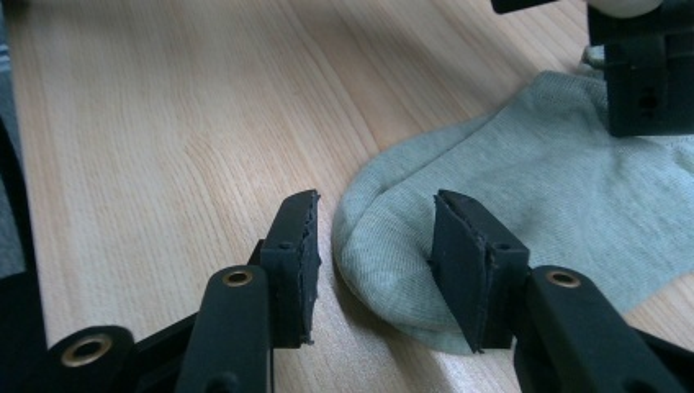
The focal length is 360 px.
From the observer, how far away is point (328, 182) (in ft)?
0.420

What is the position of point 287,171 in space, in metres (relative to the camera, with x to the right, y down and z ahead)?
(-0.021, -0.009, 0.129)

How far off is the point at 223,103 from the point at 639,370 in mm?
141

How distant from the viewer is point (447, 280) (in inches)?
3.35

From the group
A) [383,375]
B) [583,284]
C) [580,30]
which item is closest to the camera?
[583,284]

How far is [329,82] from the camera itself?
5.89 inches

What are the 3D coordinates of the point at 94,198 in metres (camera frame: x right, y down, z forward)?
(-0.084, 0.001, 0.118)

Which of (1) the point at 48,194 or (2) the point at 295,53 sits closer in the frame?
(1) the point at 48,194

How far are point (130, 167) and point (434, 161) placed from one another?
0.357 ft

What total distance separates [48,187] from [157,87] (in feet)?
0.172

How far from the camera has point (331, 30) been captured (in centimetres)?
16.4

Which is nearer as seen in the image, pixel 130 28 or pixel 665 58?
pixel 665 58

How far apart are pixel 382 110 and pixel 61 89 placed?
0.125 metres

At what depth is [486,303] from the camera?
69mm

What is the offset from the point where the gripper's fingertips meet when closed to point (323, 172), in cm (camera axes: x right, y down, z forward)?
(-1.7, -1.5, 1.7)

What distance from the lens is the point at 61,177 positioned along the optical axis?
0.120 meters

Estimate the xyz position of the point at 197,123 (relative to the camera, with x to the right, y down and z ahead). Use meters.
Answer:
(-0.057, -0.027, 0.135)

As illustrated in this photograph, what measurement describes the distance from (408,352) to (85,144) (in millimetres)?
131

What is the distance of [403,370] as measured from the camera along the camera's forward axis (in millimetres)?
102

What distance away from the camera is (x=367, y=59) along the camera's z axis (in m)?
0.157

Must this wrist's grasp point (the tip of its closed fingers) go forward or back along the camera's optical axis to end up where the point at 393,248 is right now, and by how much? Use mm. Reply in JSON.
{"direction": "back", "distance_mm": 18}

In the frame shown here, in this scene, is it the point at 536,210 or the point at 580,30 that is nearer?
the point at 536,210

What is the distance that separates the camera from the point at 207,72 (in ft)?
0.480

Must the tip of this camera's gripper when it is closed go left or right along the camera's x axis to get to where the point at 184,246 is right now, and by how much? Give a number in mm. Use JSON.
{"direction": "left", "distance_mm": 61}

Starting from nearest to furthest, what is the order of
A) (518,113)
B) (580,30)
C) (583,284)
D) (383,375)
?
(583,284) < (383,375) < (518,113) < (580,30)

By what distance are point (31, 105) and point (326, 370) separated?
14.3 centimetres

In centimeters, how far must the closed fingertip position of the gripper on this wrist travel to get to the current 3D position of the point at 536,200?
5.4
